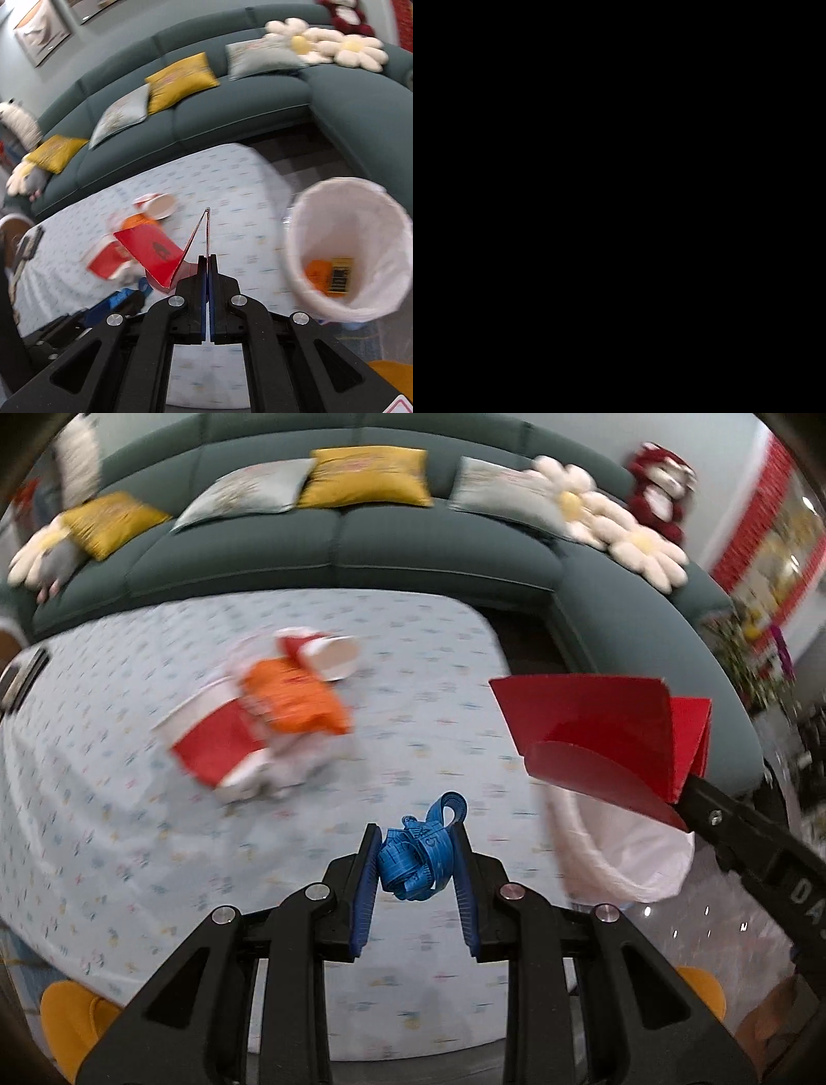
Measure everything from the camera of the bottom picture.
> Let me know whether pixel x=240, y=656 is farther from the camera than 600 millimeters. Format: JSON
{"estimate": false}
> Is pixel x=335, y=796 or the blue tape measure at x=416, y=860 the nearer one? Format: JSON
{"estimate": "blue tape measure at x=416, y=860"}
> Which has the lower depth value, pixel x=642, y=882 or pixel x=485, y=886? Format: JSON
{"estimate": "pixel x=485, y=886"}
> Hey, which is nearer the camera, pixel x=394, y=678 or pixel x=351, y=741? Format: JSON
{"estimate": "pixel x=351, y=741"}
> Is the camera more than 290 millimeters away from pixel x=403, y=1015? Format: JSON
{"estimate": false}
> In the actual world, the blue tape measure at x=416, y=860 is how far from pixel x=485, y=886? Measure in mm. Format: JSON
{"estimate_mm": 32}
